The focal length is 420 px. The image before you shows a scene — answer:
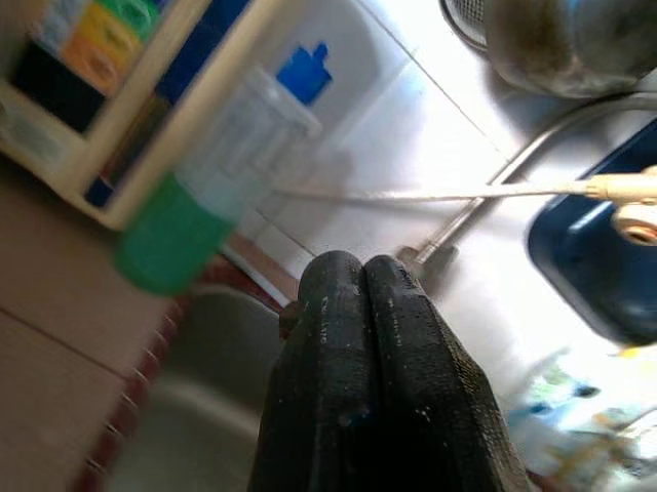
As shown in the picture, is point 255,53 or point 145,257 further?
point 145,257

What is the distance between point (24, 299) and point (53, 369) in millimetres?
46

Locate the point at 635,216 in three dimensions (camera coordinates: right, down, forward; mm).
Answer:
(231, -24, 307)

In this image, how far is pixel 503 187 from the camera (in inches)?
15.72

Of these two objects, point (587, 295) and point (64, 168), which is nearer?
point (64, 168)

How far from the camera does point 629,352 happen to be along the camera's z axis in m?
0.578

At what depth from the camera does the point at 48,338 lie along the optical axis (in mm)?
215

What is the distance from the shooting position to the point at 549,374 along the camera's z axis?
51.9 centimetres

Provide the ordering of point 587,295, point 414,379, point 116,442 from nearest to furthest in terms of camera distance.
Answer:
1. point 414,379
2. point 116,442
3. point 587,295

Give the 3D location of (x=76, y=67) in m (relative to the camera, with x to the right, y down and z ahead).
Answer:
(-0.150, -0.107, 0.238)

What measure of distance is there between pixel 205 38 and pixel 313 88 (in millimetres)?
71

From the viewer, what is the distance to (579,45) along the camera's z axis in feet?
1.060

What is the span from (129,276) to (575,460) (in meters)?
0.644

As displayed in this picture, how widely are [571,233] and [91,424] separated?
508 mm

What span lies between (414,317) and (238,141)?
217 millimetres

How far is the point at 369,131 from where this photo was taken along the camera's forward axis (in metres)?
0.457

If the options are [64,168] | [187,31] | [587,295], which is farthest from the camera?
[587,295]

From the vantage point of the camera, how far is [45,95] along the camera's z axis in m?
0.243

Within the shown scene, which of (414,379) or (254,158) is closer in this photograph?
(414,379)

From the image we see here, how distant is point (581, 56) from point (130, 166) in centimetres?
35.6

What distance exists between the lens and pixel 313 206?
0.481 m

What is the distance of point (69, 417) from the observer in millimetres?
193

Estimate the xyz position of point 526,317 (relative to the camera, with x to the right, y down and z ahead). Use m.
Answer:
(0.279, 0.100, 0.581)
